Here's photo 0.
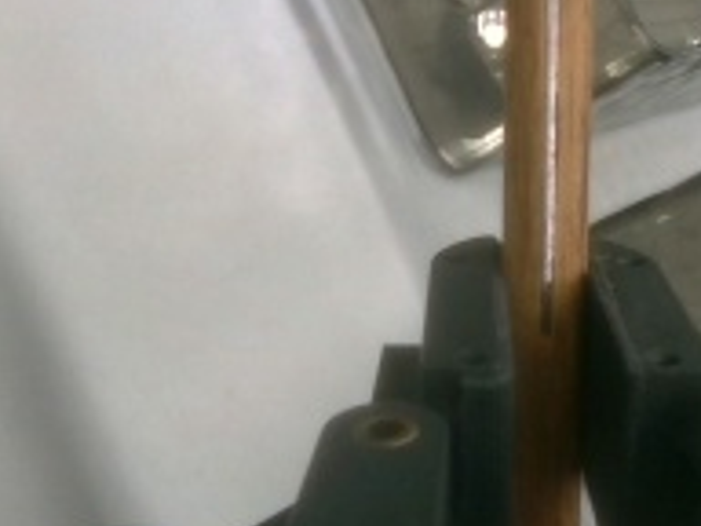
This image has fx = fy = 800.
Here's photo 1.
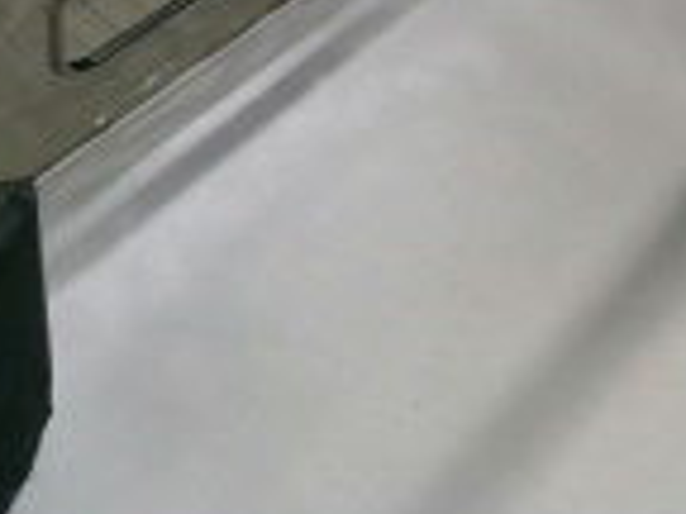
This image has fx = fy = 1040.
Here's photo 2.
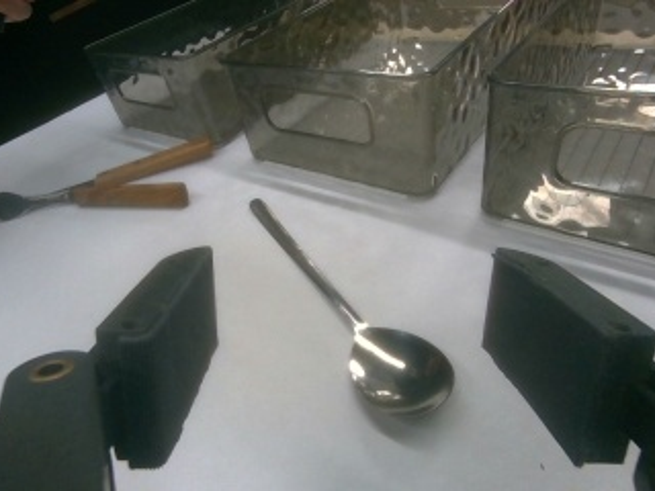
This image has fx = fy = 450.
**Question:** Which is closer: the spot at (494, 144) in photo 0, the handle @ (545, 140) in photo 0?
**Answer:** Closer: the handle @ (545, 140) in photo 0

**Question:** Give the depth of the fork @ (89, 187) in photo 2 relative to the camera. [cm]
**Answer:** Approximately 33.0 cm.

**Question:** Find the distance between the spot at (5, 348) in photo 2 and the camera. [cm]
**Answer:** About 23.2 cm from the camera.

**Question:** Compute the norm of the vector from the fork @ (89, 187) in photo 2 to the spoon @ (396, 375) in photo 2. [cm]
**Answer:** That's roughly 27.9 cm.

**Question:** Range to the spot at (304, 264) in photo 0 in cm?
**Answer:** Looks like 19.6 cm.

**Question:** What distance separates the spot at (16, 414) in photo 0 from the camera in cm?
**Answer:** About 15.0 cm.

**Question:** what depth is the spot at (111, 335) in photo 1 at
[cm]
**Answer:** Estimated at 22.5 cm.

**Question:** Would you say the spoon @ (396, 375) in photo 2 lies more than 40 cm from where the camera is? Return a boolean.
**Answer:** False

